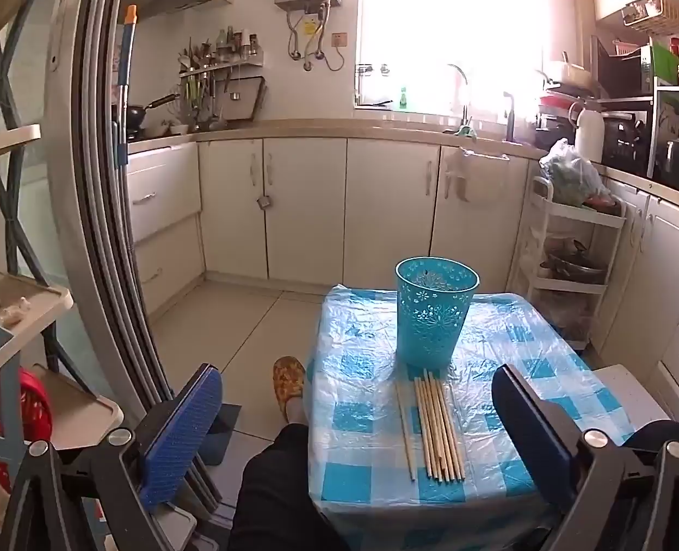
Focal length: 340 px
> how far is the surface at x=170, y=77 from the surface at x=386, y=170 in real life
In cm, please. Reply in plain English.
Estimated: 153 centimeters.
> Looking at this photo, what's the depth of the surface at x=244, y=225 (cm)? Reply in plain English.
The depth is 152 centimeters.
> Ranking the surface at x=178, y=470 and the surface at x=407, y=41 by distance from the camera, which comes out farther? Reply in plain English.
The surface at x=407, y=41 is farther.
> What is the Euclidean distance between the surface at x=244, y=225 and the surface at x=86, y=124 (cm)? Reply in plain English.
Estimated: 125 centimeters.
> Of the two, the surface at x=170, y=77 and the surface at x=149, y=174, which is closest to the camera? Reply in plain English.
Should be the surface at x=149, y=174.
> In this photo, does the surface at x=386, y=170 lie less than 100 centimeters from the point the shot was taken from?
no
